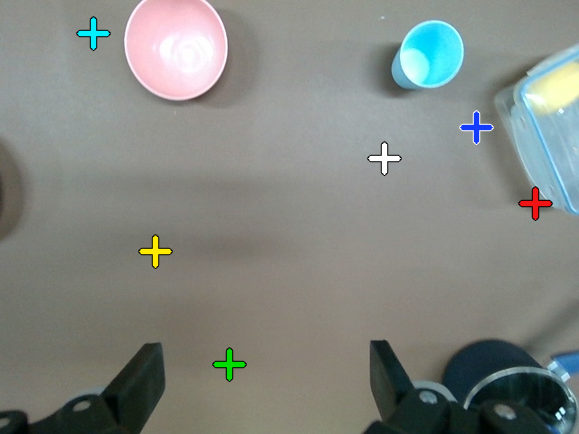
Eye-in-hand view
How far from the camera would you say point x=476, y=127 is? Roughly 51.2 cm.
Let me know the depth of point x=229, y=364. Roughly 59.6 cm.
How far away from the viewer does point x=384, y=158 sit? Roughly 52.4 cm.
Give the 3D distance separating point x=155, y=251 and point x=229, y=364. Roughly 23.0 cm.
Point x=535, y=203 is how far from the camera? Roughly 53.1 cm.
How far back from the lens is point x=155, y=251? Roughly 56.0 cm.
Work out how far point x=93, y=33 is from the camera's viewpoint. Roughly 49.9 cm.
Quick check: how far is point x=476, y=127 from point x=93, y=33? Roughly 57.3 cm.
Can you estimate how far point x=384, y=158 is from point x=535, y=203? Roughly 24.4 cm.
